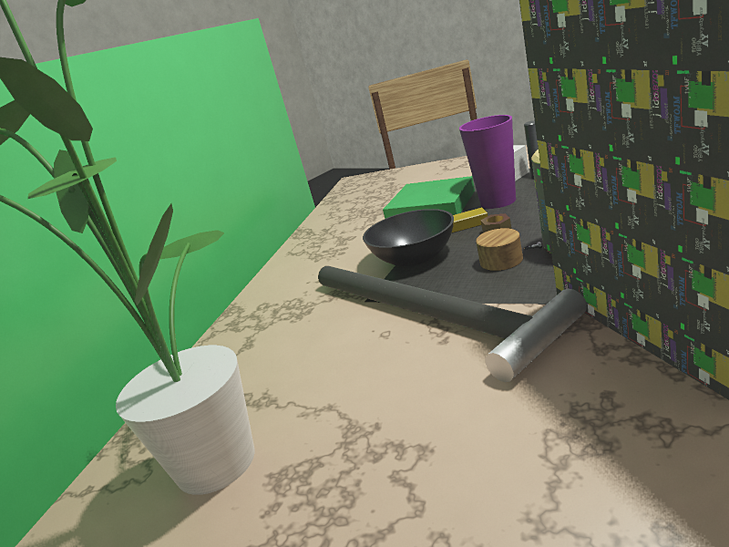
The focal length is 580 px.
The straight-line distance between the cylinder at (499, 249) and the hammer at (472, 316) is 127mm.
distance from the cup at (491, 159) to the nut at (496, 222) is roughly 105mm
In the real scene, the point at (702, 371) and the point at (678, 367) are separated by 23mm, point to point.
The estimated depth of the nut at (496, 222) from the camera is 712mm.
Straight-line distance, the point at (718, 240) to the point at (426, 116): 2190mm.
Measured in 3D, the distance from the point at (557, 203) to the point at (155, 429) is 364mm.
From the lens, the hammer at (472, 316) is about 523mm away.
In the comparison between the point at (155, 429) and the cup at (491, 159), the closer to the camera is the point at (155, 429).
